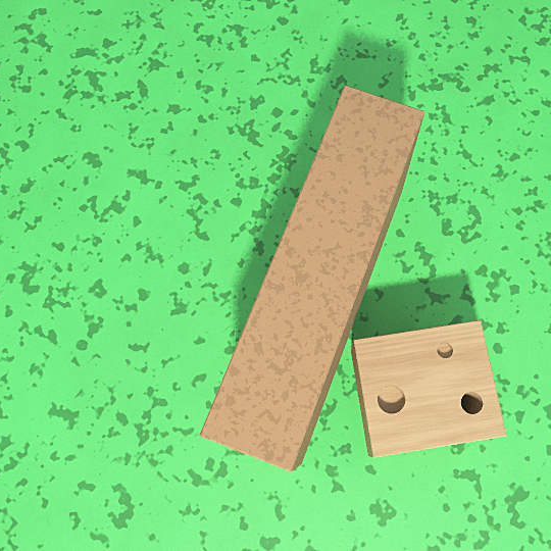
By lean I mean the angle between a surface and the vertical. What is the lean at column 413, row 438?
90 degrees
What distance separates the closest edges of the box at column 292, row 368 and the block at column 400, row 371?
0.005 meters
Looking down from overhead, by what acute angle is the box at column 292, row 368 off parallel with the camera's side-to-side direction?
68 degrees
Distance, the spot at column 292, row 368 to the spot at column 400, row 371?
0.086 meters
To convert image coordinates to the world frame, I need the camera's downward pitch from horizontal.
74 degrees
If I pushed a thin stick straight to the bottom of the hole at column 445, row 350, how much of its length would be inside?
0.005 meters
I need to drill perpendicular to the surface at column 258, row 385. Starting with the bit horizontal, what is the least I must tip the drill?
90 degrees
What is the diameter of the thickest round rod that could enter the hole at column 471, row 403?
0.013 meters
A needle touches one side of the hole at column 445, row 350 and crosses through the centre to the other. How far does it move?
0.009 meters
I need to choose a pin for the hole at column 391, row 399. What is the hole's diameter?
0.016 meters
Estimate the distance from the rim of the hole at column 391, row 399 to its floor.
0.008 meters
